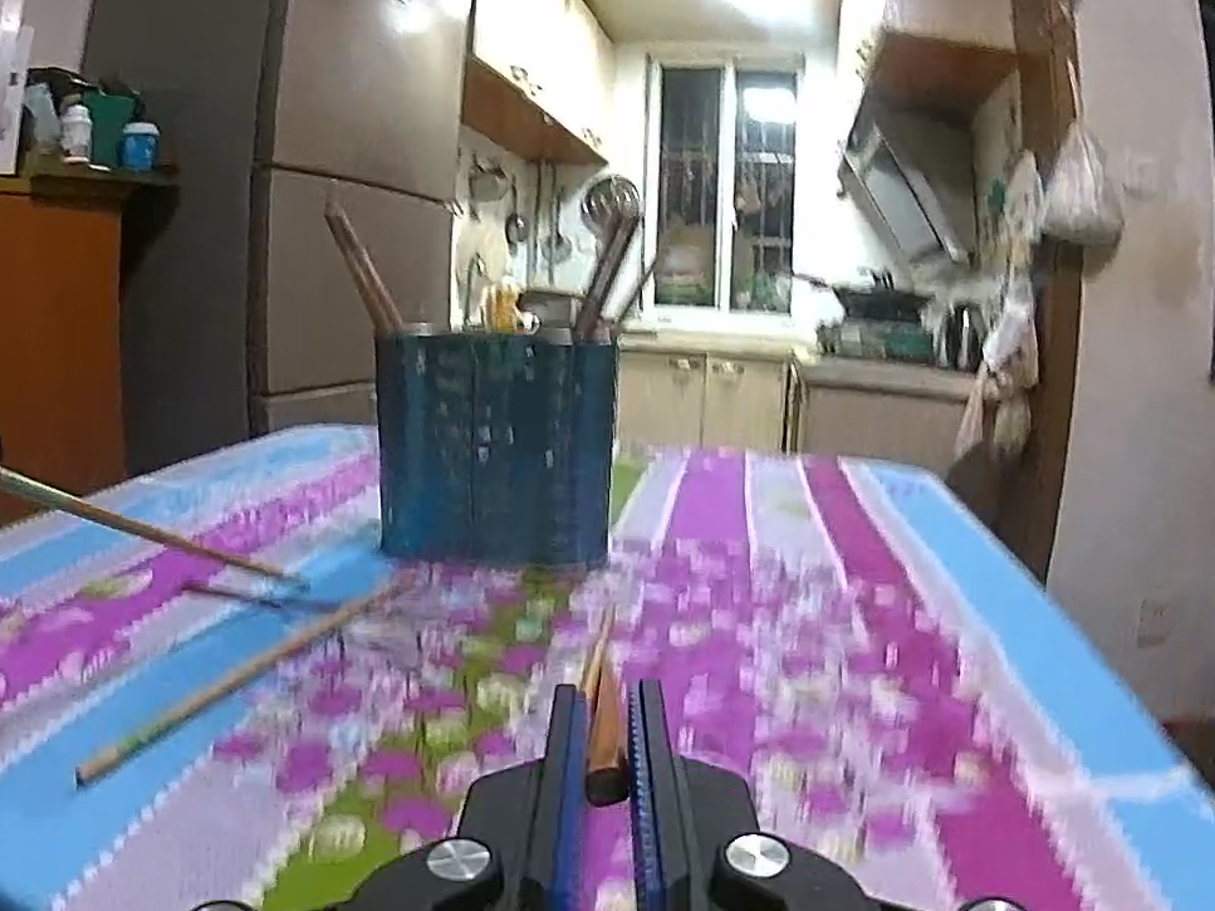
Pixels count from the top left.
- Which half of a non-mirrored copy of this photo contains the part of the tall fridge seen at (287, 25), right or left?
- left
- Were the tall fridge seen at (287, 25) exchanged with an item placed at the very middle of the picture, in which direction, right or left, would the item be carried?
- left
